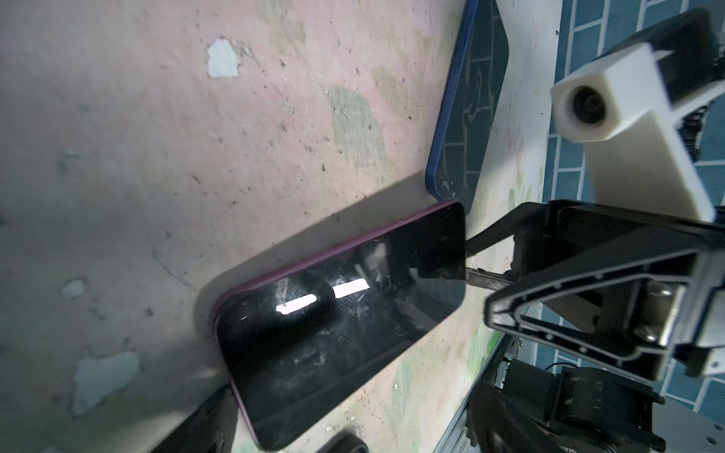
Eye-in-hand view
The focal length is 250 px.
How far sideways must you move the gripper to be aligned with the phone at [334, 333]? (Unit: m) left 0.007 metres
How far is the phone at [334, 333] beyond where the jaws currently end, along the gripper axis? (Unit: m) about 0.026 metres
